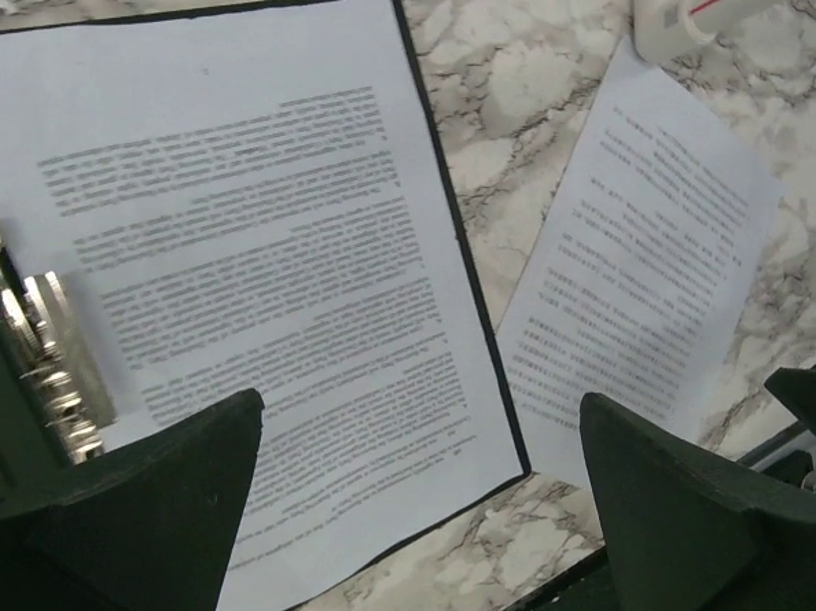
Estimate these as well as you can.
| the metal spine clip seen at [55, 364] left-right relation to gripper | left |
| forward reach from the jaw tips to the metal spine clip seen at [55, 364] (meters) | 0.061 |
